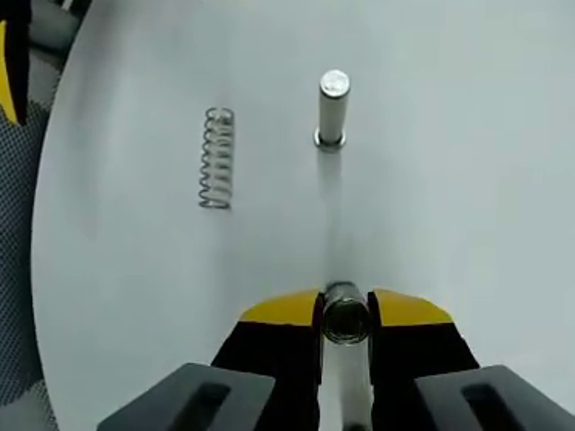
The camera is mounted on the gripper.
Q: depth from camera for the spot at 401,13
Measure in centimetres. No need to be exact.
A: I'd estimate 18 cm.
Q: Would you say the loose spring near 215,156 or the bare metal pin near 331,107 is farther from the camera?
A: The loose spring is farther.
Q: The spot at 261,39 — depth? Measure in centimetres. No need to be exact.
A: It's about 18 cm away.
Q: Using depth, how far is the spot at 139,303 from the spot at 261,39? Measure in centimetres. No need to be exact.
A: Looks like 17 cm.
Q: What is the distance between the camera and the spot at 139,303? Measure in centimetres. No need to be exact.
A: Looks like 16 cm.
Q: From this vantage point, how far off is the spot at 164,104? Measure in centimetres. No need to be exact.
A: I'd say 18 cm.
